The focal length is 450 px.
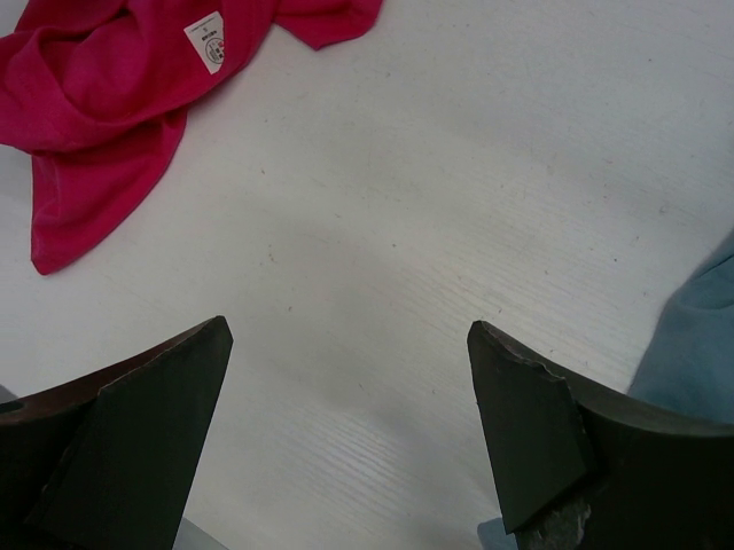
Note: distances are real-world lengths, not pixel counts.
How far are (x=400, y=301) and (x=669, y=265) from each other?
0.149m

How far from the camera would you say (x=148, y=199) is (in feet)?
0.959

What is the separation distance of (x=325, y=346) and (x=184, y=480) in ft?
0.488

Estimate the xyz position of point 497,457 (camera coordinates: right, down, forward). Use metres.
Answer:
(0.036, 0.048, 0.123)

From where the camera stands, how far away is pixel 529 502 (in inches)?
3.93

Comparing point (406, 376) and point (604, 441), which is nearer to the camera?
point (604, 441)

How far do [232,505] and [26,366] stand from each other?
162 mm

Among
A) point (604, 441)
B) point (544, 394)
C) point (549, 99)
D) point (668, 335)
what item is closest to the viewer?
point (604, 441)

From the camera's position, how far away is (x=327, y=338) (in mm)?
263

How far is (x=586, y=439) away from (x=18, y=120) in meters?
0.313

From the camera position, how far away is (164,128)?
284 millimetres

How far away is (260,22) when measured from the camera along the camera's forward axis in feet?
0.947

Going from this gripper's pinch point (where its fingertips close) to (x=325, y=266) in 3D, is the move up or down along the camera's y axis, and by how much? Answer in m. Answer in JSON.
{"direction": "up", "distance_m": 0.026}

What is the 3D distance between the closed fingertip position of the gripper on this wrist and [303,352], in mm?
120

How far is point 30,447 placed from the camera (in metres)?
0.061

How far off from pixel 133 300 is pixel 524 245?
24.1 cm

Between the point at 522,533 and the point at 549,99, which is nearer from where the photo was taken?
the point at 522,533

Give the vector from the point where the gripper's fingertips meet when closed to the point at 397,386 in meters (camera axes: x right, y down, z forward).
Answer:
(0.023, 0.043, 0.104)

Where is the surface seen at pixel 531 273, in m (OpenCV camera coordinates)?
(0.093, -0.005, 0.254)

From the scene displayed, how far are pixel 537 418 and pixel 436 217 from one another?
0.182 meters

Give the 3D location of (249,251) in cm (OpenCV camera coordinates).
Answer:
(-7.3, -1.9, 27.7)

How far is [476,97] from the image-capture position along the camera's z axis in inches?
10.79

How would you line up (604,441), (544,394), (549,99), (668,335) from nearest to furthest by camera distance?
(604,441) → (544,394) → (668,335) → (549,99)

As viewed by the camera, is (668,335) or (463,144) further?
(463,144)

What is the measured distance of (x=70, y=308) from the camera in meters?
0.287

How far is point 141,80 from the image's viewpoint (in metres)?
0.270

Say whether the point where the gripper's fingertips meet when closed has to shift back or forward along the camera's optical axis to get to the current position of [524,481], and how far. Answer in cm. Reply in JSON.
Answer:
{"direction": "back", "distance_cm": 4.6}
